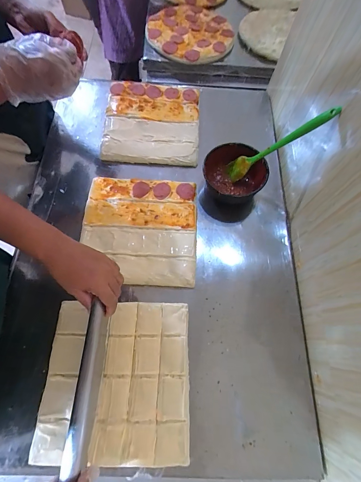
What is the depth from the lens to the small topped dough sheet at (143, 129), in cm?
66.2
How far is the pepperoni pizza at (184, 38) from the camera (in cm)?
82.0
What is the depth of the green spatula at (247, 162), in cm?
51.4
